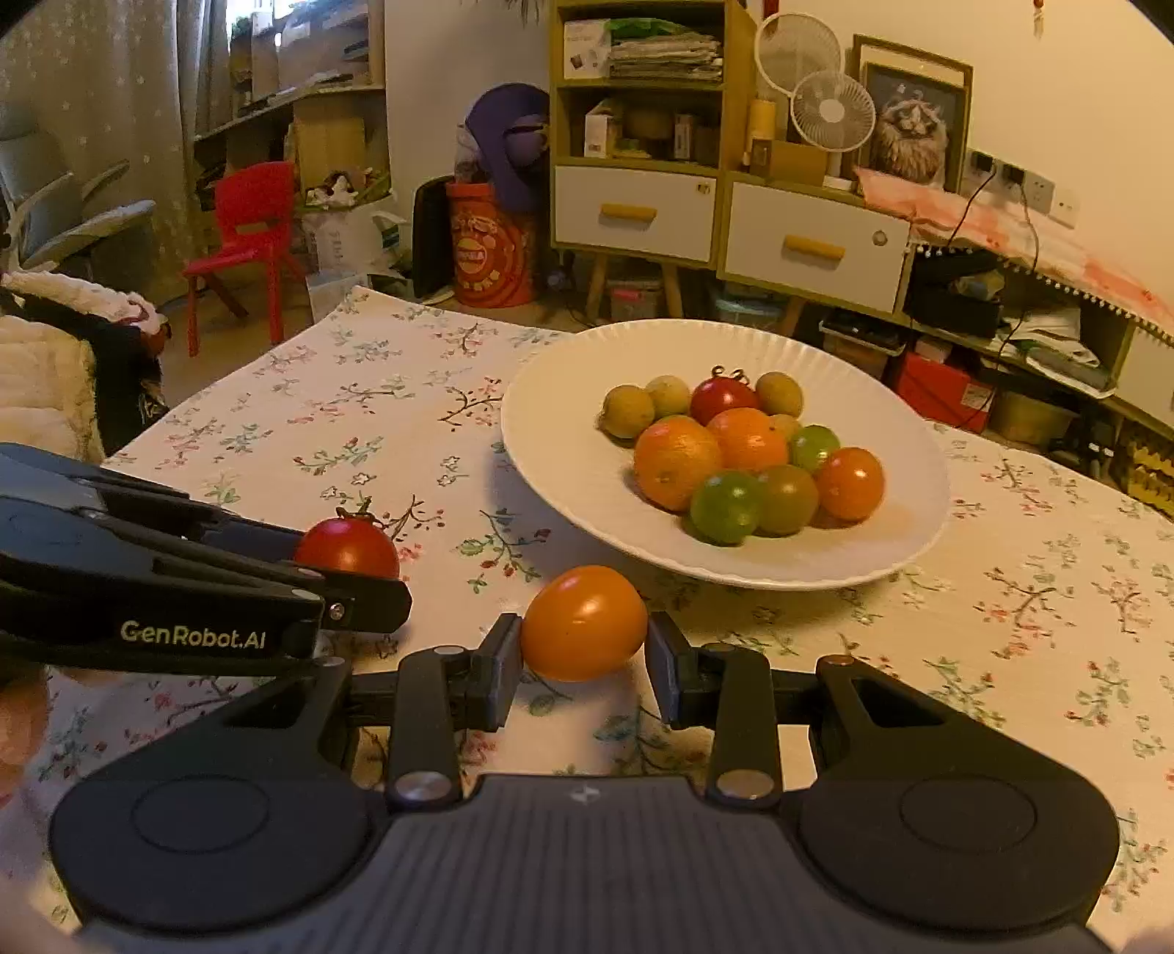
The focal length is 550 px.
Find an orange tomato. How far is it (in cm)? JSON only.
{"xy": [585, 622], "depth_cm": 13.0}
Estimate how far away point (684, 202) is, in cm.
96.4
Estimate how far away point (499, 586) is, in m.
0.211
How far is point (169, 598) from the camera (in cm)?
7.2
